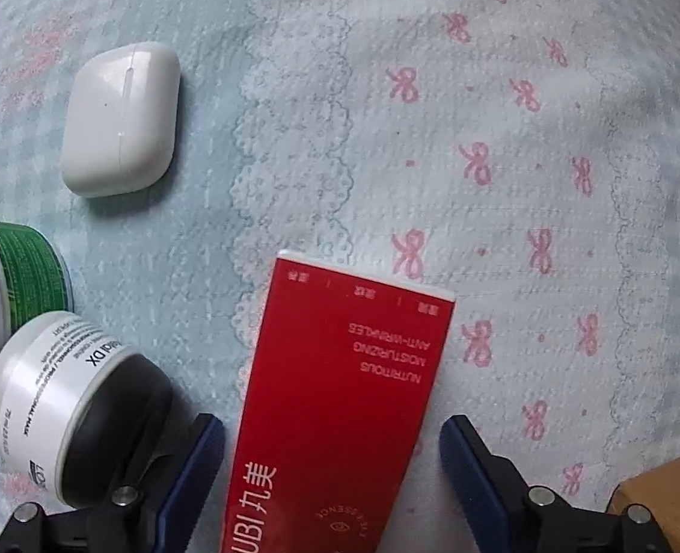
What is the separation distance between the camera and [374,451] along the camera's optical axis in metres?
0.08

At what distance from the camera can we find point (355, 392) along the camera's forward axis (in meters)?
0.08

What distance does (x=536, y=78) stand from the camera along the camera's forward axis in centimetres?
11.9

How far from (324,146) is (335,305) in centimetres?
6.1

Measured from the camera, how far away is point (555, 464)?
11.4cm

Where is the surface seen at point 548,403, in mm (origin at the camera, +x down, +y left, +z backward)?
(44, -78, -115)

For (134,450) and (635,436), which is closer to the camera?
(134,450)

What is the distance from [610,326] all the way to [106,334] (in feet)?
0.59

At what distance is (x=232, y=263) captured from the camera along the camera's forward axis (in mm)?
113

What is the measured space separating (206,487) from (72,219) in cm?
10.6

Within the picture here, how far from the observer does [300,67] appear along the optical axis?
116 millimetres

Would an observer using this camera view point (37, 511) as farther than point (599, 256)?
No

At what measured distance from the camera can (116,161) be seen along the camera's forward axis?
0.10m

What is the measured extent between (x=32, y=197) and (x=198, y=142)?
7.7 cm

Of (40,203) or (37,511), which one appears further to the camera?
(40,203)

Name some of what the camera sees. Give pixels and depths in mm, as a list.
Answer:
- red MARUBI box (329, 431): 77 mm

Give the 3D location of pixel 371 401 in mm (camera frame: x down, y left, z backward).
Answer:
(27, -7, -78)

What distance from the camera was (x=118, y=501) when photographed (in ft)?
0.20
